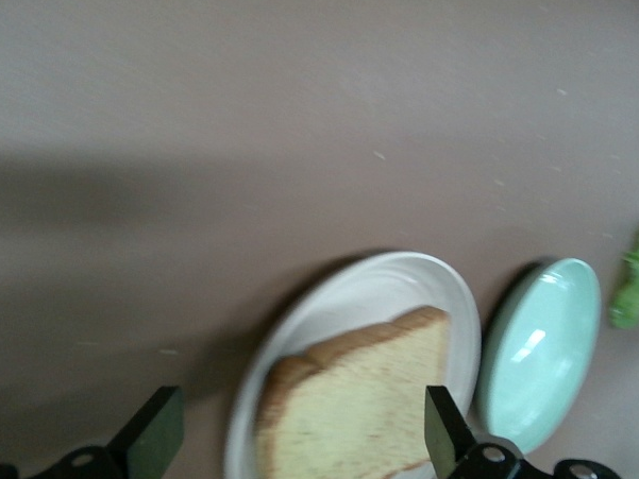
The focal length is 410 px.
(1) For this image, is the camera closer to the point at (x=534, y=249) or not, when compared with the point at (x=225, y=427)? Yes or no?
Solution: No
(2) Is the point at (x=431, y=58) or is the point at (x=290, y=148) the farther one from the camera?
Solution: The point at (x=431, y=58)
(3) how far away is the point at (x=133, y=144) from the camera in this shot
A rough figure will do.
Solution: 175 millimeters
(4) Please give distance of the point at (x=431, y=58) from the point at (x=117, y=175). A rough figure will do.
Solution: 203 millimeters
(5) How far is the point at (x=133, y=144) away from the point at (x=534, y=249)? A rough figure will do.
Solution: 365 millimeters
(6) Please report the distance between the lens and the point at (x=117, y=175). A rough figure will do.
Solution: 173 millimeters
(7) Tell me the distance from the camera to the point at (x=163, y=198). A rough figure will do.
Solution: 186 millimeters
